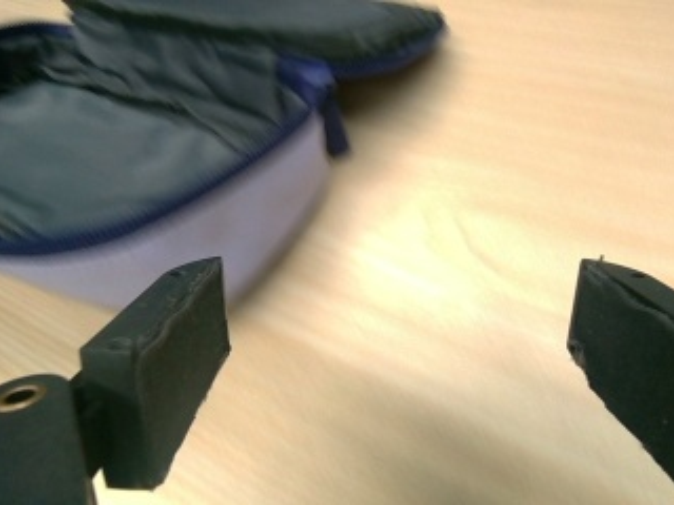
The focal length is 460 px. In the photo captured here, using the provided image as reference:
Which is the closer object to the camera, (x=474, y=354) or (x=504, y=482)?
(x=504, y=482)

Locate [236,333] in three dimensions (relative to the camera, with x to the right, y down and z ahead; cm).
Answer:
(-3.5, 2.9, 16.4)

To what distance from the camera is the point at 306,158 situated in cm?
16.6

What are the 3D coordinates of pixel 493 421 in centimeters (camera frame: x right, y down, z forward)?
(4.6, 5.0, 13.2)

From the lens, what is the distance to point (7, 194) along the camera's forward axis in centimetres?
20.8

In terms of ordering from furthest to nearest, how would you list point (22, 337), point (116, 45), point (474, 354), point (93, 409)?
point (116, 45)
point (22, 337)
point (474, 354)
point (93, 409)

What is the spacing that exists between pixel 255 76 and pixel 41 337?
0.134 meters

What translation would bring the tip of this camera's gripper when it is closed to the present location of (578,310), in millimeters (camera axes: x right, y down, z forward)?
(33, 5, -25)

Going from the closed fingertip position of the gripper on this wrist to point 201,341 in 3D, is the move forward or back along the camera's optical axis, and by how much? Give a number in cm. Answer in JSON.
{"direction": "back", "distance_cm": 3.1}

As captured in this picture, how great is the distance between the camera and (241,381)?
0.154m

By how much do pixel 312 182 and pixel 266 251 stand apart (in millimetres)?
34

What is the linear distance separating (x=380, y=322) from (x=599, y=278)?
0.085 meters

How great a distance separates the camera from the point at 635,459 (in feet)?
0.395

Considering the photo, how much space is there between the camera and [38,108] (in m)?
0.248

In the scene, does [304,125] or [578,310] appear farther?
[304,125]

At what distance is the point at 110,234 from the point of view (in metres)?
0.128

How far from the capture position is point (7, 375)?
0.172m

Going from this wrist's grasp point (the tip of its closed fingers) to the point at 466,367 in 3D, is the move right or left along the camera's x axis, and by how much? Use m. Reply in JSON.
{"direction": "right", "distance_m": 0.027}

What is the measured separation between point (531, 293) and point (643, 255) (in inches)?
1.64

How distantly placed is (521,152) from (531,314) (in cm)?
7.5

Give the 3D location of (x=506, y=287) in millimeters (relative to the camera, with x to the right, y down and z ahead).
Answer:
(58, 12, 155)

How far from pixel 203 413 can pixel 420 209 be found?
0.352 ft

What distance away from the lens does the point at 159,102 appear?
0.233m

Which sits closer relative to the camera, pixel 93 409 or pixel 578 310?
pixel 93 409

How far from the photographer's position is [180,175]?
19.9cm

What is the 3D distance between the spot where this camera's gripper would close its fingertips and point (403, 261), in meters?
0.057

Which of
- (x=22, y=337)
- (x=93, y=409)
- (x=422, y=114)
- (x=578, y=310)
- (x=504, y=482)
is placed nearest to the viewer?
(x=93, y=409)
